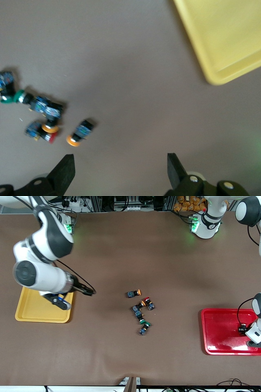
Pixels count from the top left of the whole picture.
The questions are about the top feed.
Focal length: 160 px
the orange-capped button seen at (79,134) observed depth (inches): 18.1
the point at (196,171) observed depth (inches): 21.7
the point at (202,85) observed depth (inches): 16.1
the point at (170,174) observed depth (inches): 5.4
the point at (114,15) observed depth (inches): 13.5
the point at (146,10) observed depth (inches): 13.3
